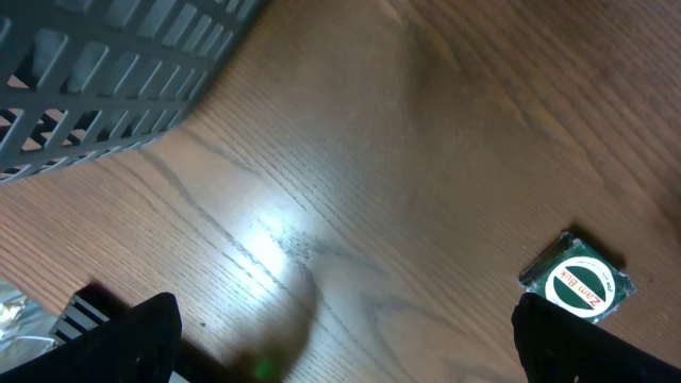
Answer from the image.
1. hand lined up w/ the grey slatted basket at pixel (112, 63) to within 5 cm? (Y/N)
N
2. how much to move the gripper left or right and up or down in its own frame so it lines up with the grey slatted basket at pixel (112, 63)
It's 0.112 m left and 0.055 m up in the gripper's frame.
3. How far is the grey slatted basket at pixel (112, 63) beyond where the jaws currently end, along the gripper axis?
About 0.106 m along the axis.
